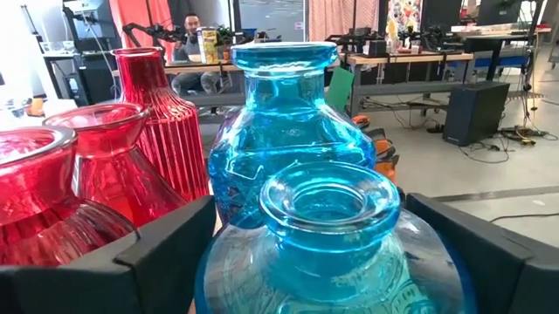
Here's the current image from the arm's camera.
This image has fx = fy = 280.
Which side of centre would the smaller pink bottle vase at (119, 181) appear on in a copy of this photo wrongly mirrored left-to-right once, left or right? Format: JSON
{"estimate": "right"}
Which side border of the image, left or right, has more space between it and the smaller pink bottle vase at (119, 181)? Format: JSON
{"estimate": "right"}
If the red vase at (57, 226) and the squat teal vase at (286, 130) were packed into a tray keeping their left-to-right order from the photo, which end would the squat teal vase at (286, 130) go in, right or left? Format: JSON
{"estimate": "right"}
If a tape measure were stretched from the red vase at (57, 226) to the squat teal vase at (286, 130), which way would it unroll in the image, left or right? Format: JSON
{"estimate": "right"}
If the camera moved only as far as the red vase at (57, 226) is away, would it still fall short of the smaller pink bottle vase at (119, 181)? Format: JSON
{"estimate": "yes"}
